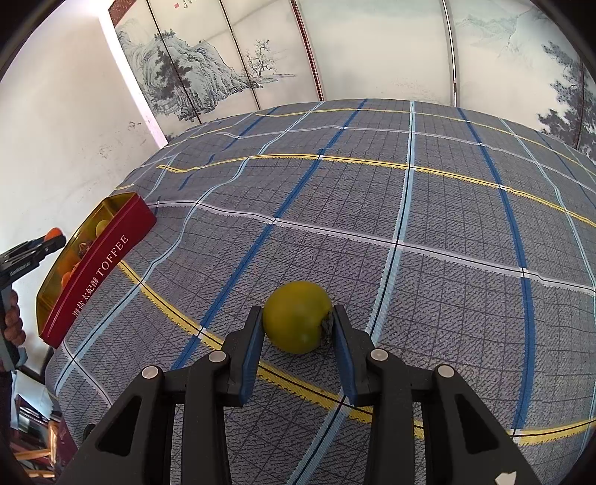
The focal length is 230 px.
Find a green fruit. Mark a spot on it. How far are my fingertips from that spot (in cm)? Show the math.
Where the fingertips would meet: pixel (298, 317), depth ≈ 12.9 cm
Green fruit: pixel (294, 312), depth ≈ 10.1 cm
Forward = object depth - fingertip depth = 10.1 - 12.9 = -2.8 cm
Right of the fingertips ≈ -0.2 cm
Down from the fingertips ≈ -1.0 cm
Total distance = √(forward² + right² + down²) = √((-2.8)² + (-0.2)² + (-1.0)²) = 3.0 cm
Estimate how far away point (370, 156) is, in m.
0.233
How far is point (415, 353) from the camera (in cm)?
10.2
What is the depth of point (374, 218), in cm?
17.2
